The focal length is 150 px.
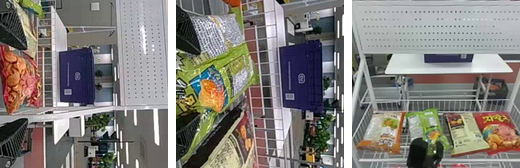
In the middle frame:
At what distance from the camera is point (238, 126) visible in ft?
0.88

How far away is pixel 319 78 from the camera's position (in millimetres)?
1101

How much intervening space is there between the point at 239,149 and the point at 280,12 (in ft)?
4.18

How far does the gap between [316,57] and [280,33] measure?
372 mm

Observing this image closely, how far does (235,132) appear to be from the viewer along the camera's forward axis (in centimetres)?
25.4

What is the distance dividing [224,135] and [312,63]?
991 millimetres

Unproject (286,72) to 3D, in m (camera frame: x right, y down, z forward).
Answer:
(0.209, -0.090, 1.192)

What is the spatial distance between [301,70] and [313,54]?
0.14 meters

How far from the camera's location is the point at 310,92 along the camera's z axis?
3.765ft

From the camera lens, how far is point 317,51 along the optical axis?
3.494 ft

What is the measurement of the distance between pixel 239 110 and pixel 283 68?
93.1cm

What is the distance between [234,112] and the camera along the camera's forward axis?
30.3 cm

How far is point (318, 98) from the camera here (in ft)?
3.71

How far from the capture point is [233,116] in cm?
28.8

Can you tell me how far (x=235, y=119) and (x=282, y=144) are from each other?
3.783 feet

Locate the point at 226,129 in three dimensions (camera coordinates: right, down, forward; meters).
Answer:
(-0.056, 0.075, 0.247)

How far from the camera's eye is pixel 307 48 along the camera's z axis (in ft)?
3.57

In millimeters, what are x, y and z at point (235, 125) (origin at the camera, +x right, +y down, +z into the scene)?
(-42, 73, 264)

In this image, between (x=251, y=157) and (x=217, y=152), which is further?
(x=251, y=157)
